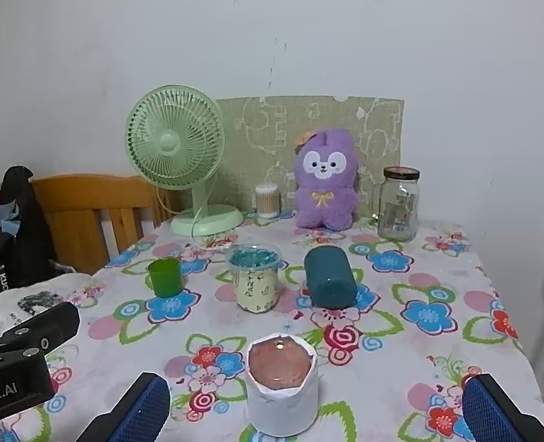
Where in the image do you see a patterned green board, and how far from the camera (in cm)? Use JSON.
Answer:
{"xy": [364, 126], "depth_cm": 77.5}

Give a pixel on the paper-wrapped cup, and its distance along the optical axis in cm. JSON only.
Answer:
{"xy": [283, 384], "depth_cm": 26.0}

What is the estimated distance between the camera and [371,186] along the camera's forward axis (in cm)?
81.3

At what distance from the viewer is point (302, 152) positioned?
77.7cm

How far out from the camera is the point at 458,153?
0.729 metres

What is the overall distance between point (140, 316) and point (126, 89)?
0.688 meters

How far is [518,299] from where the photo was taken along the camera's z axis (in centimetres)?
77.9

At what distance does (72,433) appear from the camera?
0.907ft

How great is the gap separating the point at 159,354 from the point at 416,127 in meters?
0.689

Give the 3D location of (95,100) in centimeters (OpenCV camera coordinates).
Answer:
(-52.9, -37.3, 92.6)

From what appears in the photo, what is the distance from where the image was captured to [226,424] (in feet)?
0.971

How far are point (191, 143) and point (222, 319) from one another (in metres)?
0.365

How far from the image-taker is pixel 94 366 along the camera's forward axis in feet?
1.243

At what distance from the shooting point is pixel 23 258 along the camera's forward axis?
94.1 cm

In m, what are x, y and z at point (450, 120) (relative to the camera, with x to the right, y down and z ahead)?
(0.394, -0.243, 0.712)

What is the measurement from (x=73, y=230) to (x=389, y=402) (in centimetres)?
111.2

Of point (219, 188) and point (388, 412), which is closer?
point (388, 412)

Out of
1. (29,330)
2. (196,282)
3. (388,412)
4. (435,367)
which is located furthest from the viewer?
(196,282)

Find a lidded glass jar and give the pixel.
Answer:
(398, 204)

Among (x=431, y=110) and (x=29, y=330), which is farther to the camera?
(x=431, y=110)
